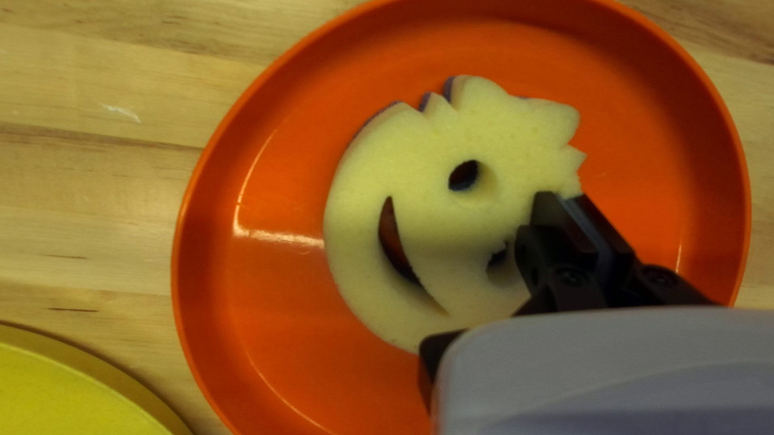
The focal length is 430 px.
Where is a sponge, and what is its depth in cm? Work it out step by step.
Pixel: (419, 178)
Edge pixels: (379, 336), (505, 91)
Apparent size = √((505 − 379)² + (336 − 91)²) = 276 px
Physical size ≈ 10.3 cm
Distance from the camera = focal length × physical size / apparent size = 430 × 10.3 / 276 = 16.0 cm
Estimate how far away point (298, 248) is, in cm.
18.9
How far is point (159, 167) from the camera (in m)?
0.178
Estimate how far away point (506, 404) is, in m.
0.066
